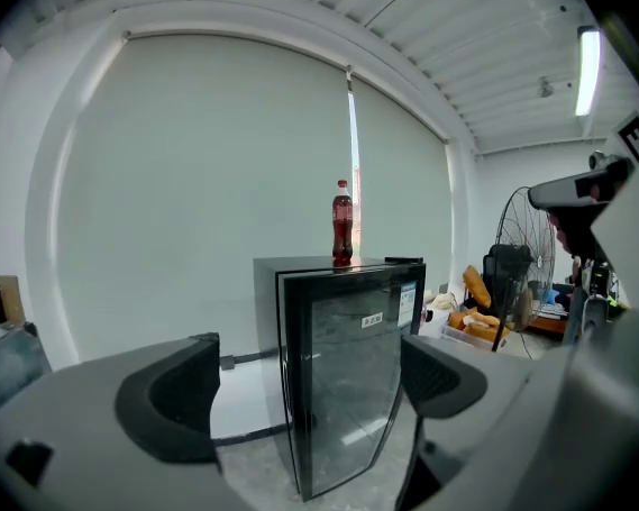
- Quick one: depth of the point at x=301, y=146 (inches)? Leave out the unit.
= 33.7
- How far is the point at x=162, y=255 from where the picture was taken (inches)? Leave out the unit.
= 22.6
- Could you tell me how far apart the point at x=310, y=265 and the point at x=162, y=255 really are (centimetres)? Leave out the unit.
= 69.8
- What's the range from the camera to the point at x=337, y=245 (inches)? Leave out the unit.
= 19.2
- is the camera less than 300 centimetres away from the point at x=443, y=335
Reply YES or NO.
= YES
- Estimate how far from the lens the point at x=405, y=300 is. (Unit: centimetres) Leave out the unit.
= 37.0
